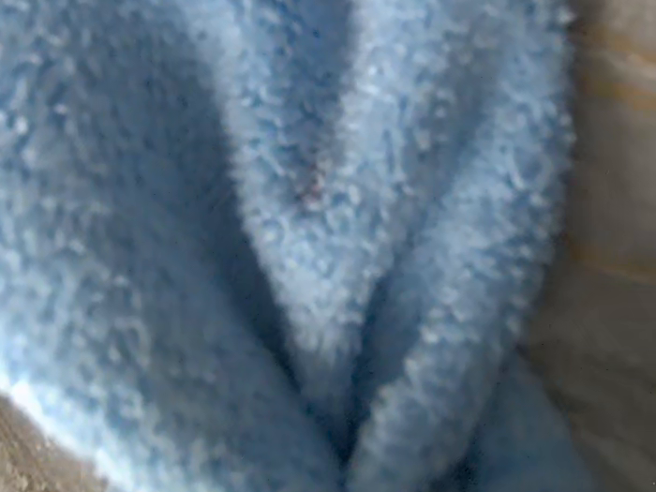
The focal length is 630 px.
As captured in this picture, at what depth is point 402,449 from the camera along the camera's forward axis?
0.262ft

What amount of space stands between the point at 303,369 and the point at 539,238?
3.3 cm

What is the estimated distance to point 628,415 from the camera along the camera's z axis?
78mm

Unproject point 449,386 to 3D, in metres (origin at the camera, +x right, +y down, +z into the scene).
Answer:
(0.014, 0.015, 0.080)

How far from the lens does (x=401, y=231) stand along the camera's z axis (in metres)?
0.080

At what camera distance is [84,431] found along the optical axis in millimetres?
76

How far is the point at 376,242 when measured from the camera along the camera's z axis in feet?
0.261

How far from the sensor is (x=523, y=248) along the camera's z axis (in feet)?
0.254

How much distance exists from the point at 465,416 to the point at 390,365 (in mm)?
11

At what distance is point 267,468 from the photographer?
0.078 meters

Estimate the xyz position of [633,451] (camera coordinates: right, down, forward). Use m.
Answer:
(0.035, 0.022, 0.079)

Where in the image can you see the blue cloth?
(131, 108)

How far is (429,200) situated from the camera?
0.259 ft

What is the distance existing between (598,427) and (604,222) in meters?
0.024
